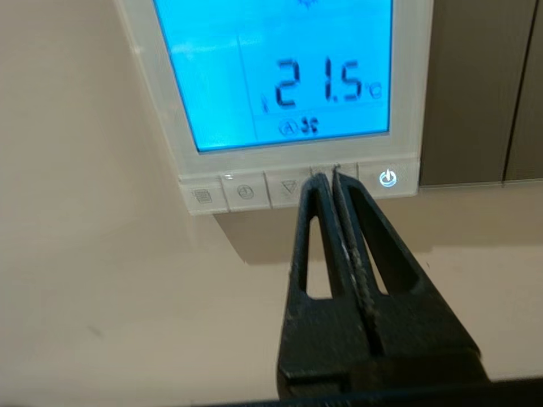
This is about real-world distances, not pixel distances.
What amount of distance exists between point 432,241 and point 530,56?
0.087 metres

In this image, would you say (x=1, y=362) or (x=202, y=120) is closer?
(x=202, y=120)

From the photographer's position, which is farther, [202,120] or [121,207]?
[121,207]

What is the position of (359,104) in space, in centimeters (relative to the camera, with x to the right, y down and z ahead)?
(2.8, -3.2, 11.6)

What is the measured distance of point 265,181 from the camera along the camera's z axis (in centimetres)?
13.4

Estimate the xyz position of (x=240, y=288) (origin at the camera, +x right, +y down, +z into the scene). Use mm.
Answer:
(-16, 45, 194)

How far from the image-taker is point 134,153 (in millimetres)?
154

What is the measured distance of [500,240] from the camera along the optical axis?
164 mm

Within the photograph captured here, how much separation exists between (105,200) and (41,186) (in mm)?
30

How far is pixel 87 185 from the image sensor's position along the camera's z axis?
0.166m

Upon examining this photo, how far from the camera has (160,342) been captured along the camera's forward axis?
0.749 feet

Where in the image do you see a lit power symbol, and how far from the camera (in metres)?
[387,178], 0.129 metres

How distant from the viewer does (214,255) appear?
0.183 m

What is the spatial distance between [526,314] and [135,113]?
0.218 m

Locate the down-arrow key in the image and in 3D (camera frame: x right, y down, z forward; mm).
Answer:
[289, 187], at (7, -6, 134)

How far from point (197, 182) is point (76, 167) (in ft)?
0.208

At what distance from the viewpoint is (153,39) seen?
0.109 metres

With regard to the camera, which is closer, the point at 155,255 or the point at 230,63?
the point at 230,63

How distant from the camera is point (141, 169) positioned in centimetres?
15.8
